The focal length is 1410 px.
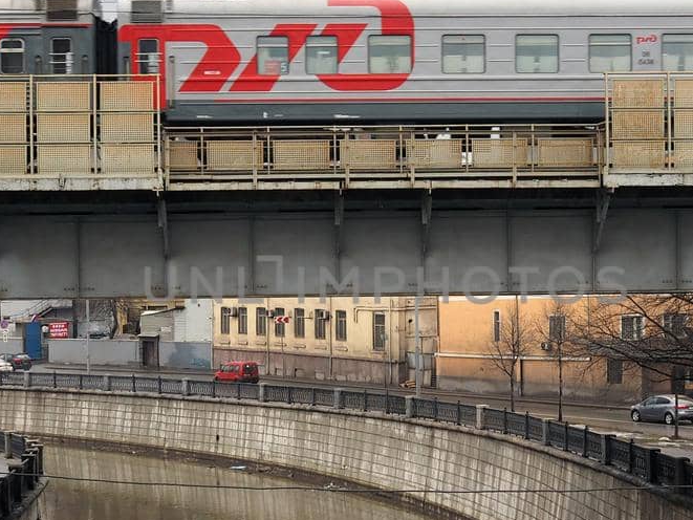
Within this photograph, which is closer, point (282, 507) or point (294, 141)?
point (294, 141)

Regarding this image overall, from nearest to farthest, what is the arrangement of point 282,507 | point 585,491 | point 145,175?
point 145,175, point 585,491, point 282,507

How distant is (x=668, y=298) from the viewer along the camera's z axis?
157 ft

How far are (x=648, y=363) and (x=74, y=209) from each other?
81.9 feet

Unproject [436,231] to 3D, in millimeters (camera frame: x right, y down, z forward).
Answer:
(1685, -537, 26211)

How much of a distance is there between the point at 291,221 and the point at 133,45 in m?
5.50

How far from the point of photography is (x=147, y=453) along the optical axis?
66067 mm

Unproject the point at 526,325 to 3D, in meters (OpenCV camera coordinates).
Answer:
(8.25, 3.00, 64.03)

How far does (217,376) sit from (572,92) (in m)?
46.0

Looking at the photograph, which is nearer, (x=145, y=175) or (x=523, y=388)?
(x=145, y=175)

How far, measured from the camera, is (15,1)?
94.3 feet

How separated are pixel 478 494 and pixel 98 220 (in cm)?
2479

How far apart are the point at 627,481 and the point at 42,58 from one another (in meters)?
17.8

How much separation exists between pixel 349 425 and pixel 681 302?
15.4m

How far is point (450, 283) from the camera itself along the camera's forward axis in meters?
26.0

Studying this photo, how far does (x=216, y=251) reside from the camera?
26.1 meters

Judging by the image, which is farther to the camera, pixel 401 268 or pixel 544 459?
pixel 544 459

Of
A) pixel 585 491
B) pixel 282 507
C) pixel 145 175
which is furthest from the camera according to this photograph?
pixel 282 507

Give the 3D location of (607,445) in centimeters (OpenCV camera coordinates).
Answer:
(704, 499, 3767)

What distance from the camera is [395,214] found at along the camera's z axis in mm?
26235

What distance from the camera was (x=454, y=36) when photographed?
93.7 ft

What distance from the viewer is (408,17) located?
28521mm

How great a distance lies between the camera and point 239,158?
25.0 metres
